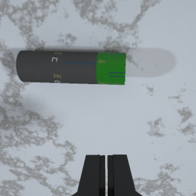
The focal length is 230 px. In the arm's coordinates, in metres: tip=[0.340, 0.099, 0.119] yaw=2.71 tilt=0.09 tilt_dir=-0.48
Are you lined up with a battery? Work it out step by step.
Battery: pixel (72, 67)
Spot straight below the gripper: (114, 97)
Gap right in the image ~ -0.026 m
Gap up in the image ~ 0.031 m
Image right, in the arm's axes = (cos(yaw), sin(yaw)) = (cos(2.71), sin(2.71)) = (-0.908, 0.418)
Image up, in the arm's axes = (-sin(yaw), cos(yaw)) = (-0.418, -0.908)
Move = gap right * image right + gap up * image up = -0.026 * (-0.908, 0.418) + 0.031 * (-0.418, -0.908) = (0.011, -0.039) m
New position = tip + move = (0.340, 0.099) + (0.011, -0.039) = (0.351, 0.060) m
Distance to move = sqrt(0.011**2 + (-0.039)**2) = 0.041 m
Lined up (within 0.02 m)? 0.041 >= 0.02, so no
